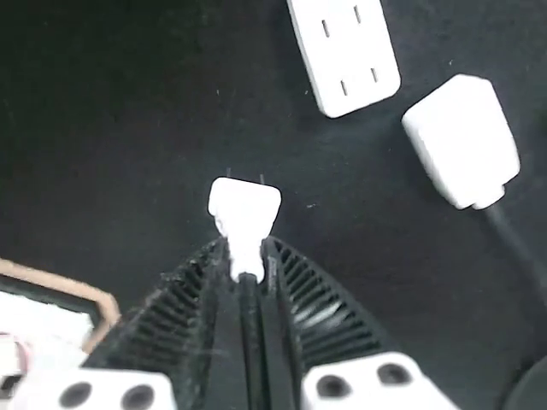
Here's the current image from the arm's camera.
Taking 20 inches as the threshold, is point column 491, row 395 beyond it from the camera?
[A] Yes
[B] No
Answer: B
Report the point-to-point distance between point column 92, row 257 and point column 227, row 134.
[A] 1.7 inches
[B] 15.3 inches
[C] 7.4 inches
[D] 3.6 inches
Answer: D
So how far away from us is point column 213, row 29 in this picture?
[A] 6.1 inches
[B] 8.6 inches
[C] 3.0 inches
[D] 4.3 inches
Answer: A
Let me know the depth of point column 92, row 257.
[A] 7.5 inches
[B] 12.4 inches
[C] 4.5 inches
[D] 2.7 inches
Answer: A
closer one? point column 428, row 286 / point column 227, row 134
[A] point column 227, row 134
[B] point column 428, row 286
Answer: A
